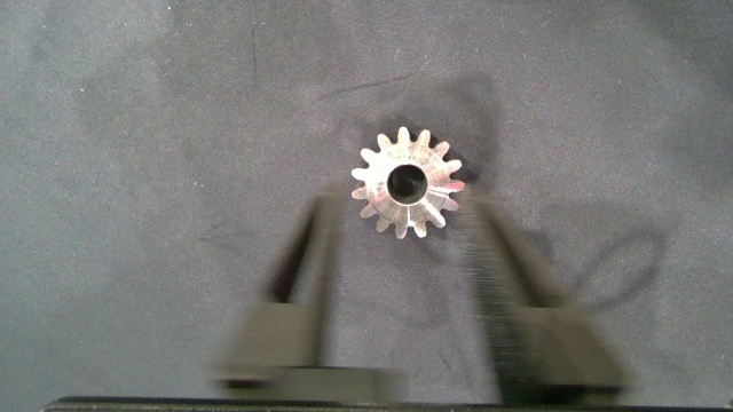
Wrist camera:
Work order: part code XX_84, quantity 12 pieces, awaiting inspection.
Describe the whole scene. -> A small silver toothed gear with a round central hole lies on a dark grey, slightly marked surface. Two blurry gripper fingers reach in from the bottom of the view, one on each side below the gear. Nothing else is resting on the surface.
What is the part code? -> XX_84
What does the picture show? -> A shiny metal gear on a grey surface, with two blurred gripper fingers extending toward it.
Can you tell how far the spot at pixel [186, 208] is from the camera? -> I'd estimate 17.3 centimetres.
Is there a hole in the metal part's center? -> Yes, a round one.
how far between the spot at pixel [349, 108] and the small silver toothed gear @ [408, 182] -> 4.1 centimetres or so.
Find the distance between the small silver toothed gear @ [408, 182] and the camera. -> About 15.0 centimetres from the camera.
